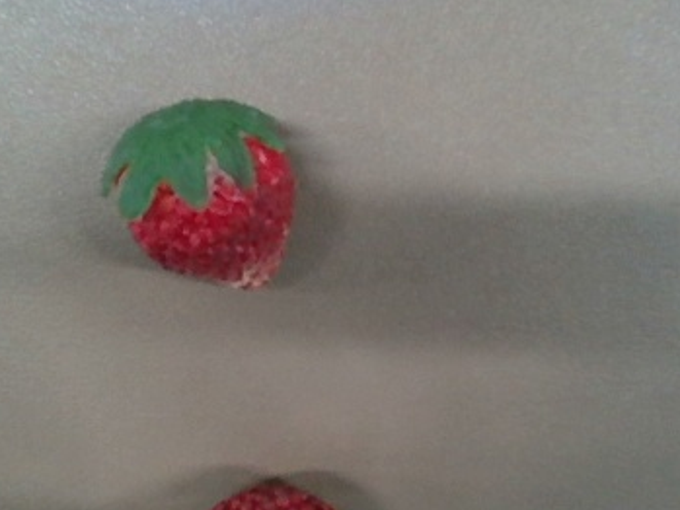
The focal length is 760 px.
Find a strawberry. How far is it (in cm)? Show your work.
Position in the image: (201, 178)
Edge pixels: (107, 162), (292, 208)
Span in the image = sqrt((292 - 107)^2 + (208 - 162)^2) = 191 px
Real span: about 3.1 cm
Depth = focal length * real span / span in the image = 760 * 3.1 / 191 = 12.3 cm
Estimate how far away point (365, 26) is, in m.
0.14
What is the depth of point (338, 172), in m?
0.14
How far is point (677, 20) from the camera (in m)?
0.14
